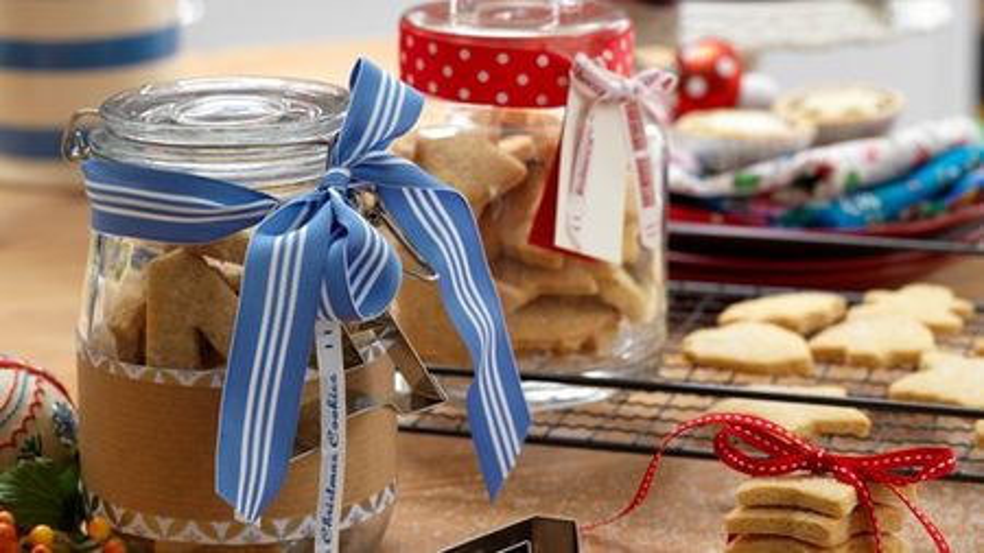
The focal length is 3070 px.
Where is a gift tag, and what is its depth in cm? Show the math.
Position in the image: (591, 178)
Edges: (578, 86), (591, 256)
Size in the image = sqrt((591 - 578)^2 + (256 - 86)^2) = 170 px
True size ≈ 7.5 cm
Distance = focal length * true size / size in the image = 3070 * 7.5 / 170 = 135.4 cm
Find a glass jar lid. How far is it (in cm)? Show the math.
Position in the image: (226, 127)
Edges: (90, 132), (340, 127)
Size in the image = sqrt((340 - 90)^2 + (132 - 127)^2) = 250 px
True size ≈ 9.5 cm
Distance = focal length * true size / size in the image = 3070 * 9.5 / 250 = 116.7 cm
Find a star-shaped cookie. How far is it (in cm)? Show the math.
Position in the image: (803, 412)
Edges: (716, 403), (869, 420)
Size in the image = sqrt((869 - 716)^2 + (420 - 403)^2) = 154 px
True size ≈ 6.6 cm
Distance = focal length * true size / size in the image = 3070 * 6.6 / 154 = 131.6 cm
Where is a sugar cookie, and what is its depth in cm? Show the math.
Position in the image: (812, 495)
Edges: (735, 492), (912, 497)
Size in the image = sqrt((912 - 735)^2 + (497 - 492)^2) = 177 px
True size ≈ 6.8 cm
Distance = focal length * true size / size in the image = 3070 * 6.8 / 177 = 117.9 cm
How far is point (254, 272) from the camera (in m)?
1.117
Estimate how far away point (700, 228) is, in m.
1.549
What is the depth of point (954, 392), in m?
1.343
